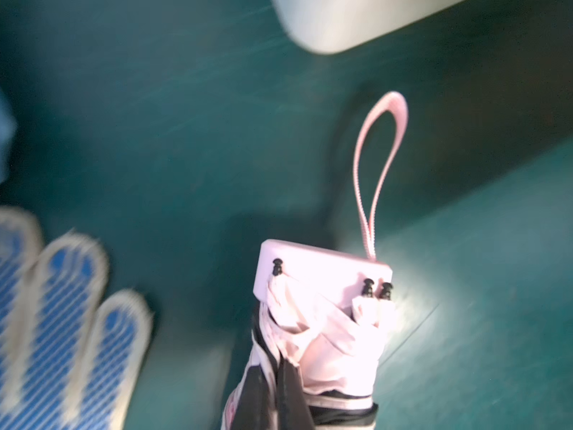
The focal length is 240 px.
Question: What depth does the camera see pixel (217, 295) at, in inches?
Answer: 4.7 inches.

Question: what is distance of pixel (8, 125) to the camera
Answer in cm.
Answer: I'd estimate 10.6 centimetres.

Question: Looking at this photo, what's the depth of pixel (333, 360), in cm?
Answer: Maybe 8.3 centimetres.

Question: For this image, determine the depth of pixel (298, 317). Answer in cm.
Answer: Around 8.5 centimetres.

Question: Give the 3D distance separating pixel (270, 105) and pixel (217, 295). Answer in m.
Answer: I get 0.092 metres.

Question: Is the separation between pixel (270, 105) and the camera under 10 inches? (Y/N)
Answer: Y

